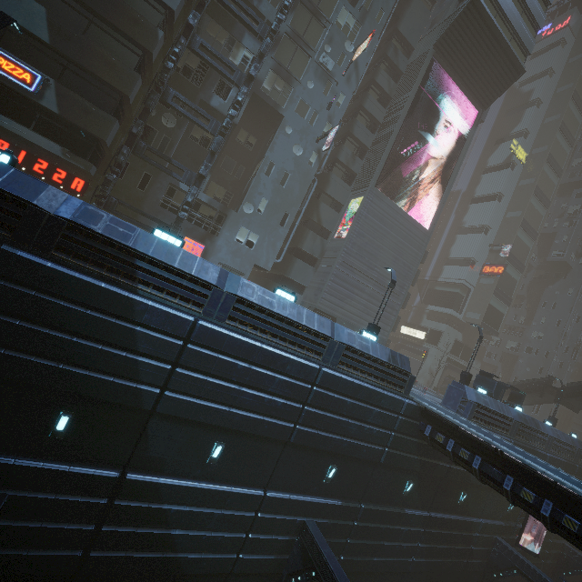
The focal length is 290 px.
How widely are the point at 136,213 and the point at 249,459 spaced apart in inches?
690

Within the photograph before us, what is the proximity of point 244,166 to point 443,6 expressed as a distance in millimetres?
26047

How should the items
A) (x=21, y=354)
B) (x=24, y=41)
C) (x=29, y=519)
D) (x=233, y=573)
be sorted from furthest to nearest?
(x=24, y=41)
(x=233, y=573)
(x=29, y=519)
(x=21, y=354)

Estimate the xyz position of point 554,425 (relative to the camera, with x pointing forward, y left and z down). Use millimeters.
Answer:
(29125, -26349, 13425)

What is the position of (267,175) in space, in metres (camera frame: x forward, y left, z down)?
(24.20, 1.93, -9.57)

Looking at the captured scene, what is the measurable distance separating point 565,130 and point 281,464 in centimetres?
6734

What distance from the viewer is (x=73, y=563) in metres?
9.95

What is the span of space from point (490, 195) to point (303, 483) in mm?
54690

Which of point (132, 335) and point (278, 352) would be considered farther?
point (278, 352)

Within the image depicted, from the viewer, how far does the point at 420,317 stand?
50500 mm

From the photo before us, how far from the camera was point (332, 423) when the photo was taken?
13906 millimetres

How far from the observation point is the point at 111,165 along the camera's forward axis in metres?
17.7

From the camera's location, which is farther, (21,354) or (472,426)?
(472,426)

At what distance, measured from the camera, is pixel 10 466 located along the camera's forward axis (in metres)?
8.91

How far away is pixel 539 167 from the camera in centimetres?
4697

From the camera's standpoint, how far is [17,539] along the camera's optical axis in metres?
9.21

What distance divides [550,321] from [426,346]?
82.1 ft

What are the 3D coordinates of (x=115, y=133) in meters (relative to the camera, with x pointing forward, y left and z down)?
(17.80, 10.71, -9.65)

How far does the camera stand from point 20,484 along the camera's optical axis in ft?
29.8

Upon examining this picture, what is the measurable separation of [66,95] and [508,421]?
35.1m

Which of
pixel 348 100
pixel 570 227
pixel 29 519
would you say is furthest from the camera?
pixel 570 227

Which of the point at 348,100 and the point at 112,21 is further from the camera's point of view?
the point at 348,100

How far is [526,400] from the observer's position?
35.4 metres
